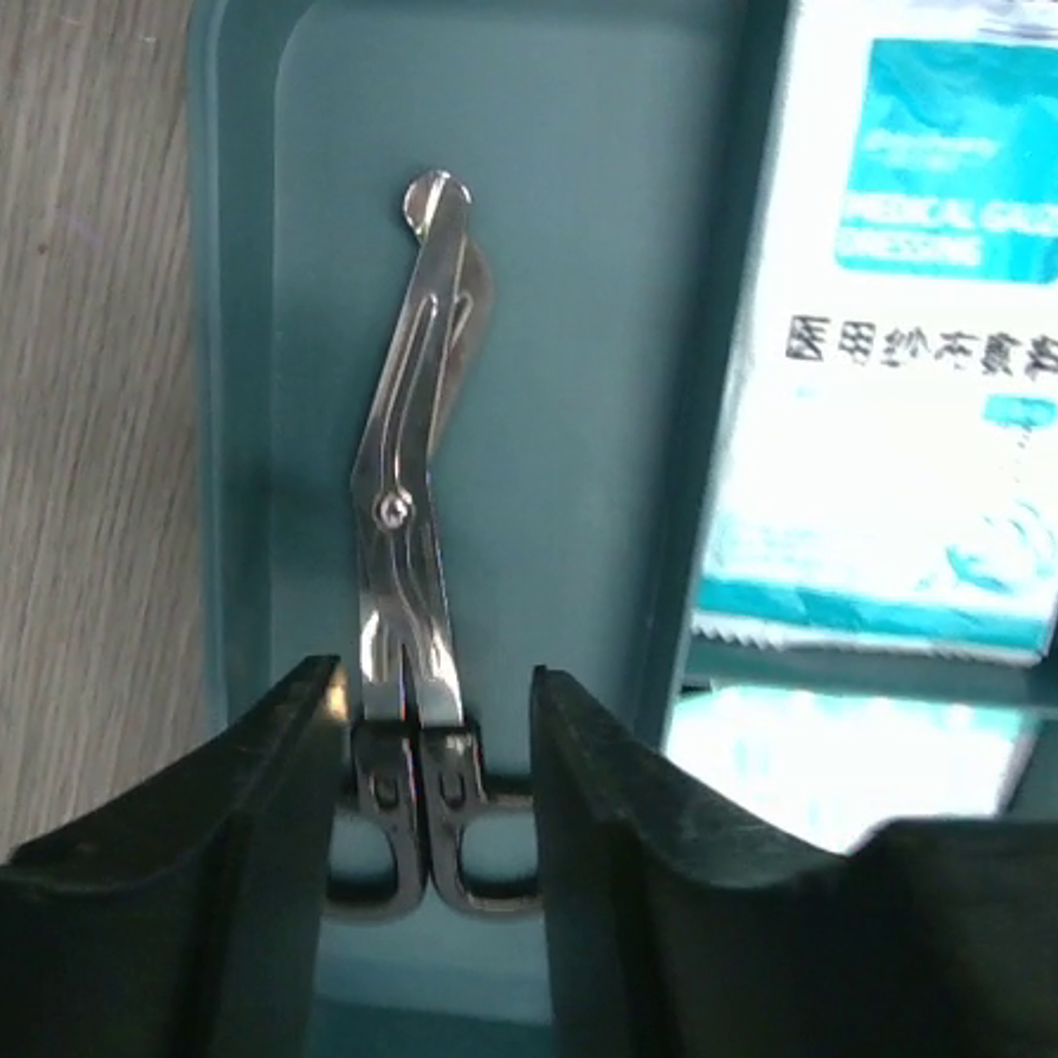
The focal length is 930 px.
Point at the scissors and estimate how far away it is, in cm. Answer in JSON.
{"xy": [415, 744], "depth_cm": 18.4}
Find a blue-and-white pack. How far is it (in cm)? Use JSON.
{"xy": [978, 159], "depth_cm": 13.4}
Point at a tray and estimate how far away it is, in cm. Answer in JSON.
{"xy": [600, 124], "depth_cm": 14.5}
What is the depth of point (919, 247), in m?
0.139
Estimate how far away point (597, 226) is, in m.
0.151
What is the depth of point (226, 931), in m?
0.072
